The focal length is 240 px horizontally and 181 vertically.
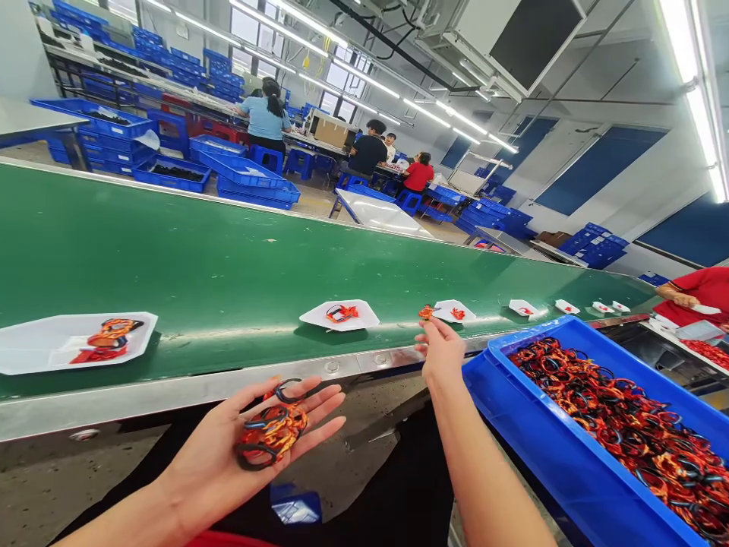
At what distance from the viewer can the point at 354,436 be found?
34.11 inches

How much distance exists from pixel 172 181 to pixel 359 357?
2767 millimetres

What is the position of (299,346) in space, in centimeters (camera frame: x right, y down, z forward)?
(-9.6, 14.6, 37.2)

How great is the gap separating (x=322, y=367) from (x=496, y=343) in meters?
0.26

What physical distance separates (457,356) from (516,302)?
54.3 cm

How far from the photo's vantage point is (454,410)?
0.889ft

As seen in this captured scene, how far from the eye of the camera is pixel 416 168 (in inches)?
147.57

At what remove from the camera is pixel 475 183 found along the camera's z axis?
210.40 inches

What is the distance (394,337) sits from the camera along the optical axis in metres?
0.44

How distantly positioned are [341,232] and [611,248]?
9638 mm

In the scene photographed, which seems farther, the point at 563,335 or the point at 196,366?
the point at 563,335

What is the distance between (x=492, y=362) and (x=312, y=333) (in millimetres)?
286

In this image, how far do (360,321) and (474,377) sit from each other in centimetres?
22.5

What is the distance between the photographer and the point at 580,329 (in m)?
0.54

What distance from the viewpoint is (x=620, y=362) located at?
18.99 inches

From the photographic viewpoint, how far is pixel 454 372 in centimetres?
30.5

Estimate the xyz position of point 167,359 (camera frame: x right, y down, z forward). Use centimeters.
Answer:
(-23.3, 13.7, 31.2)

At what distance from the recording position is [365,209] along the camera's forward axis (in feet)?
13.13

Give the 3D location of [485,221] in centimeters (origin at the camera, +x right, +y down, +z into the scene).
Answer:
(226.6, -130.5, 423.8)
